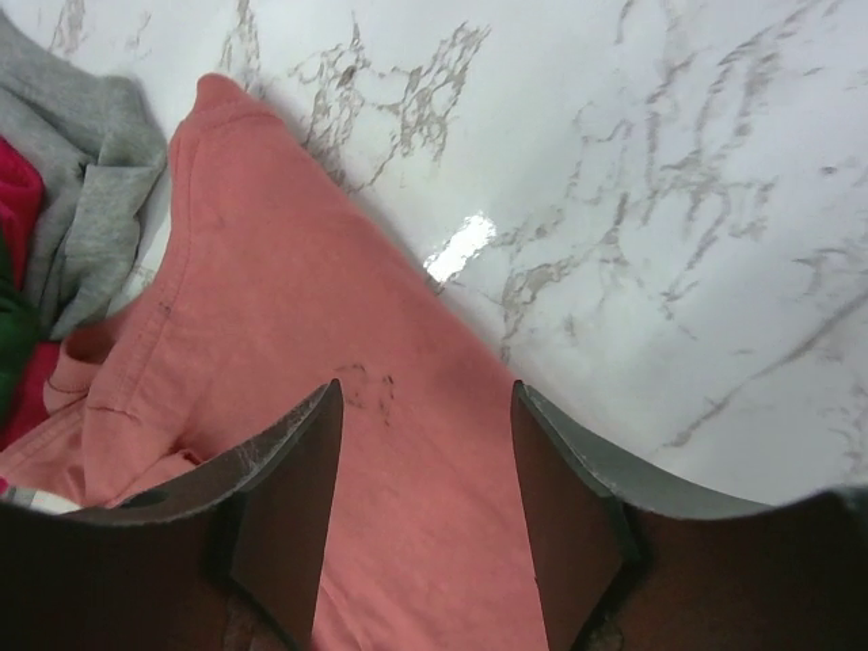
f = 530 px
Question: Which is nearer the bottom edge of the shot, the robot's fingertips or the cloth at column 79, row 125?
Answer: The robot's fingertips.

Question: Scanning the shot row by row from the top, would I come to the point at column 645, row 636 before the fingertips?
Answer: No.

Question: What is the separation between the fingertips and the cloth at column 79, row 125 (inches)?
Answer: 9.2 in.

